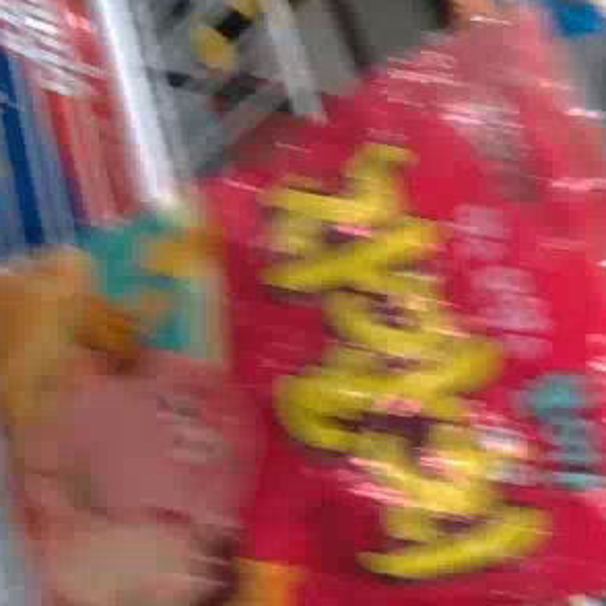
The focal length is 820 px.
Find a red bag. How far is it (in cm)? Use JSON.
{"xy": [491, 407], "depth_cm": 21.2}
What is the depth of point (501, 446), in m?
0.211
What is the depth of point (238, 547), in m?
0.229
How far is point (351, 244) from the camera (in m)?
0.232
